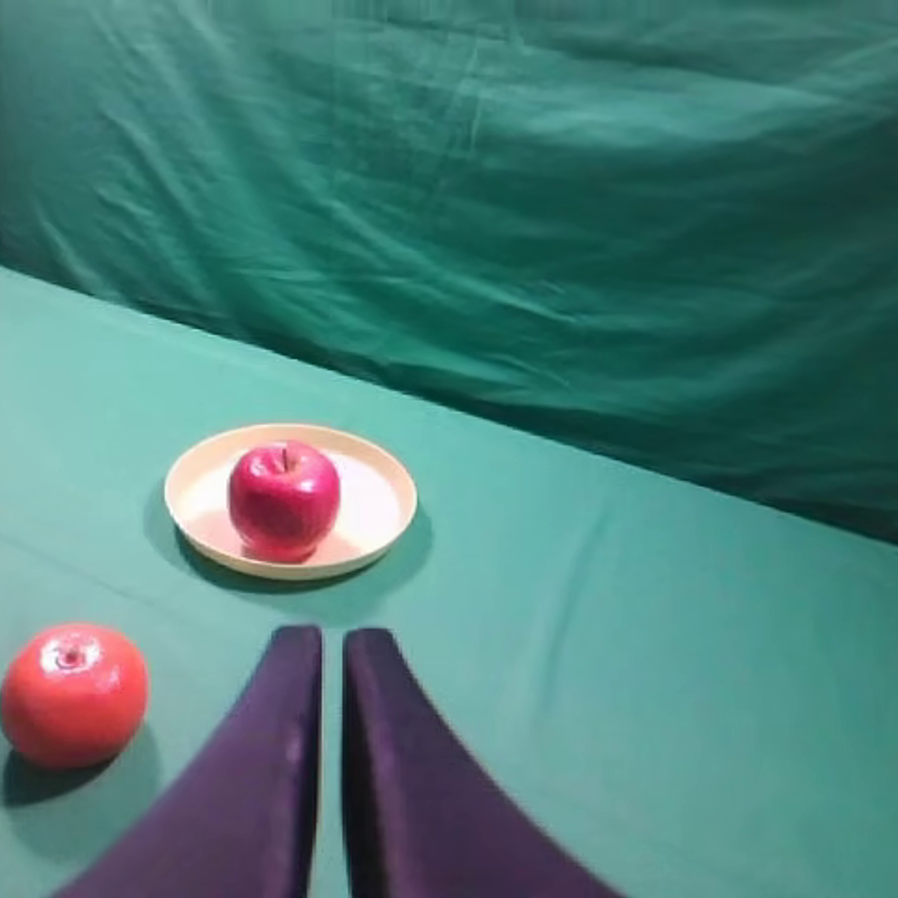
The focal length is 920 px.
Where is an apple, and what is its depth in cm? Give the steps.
Location: (285, 494)
Edges: (283, 444), (283, 562)
Span in the image = 562 - 444 = 118 px
True span ≈ 8.0 cm
Distance = focal length × true span / span in the image = 920 × 8.0 / 118 = 62.4 cm
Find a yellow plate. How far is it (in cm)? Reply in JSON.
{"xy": [373, 521], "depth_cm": 68.6}
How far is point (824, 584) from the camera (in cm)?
66.3
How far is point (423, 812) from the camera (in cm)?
7.7
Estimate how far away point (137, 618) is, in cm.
59.3
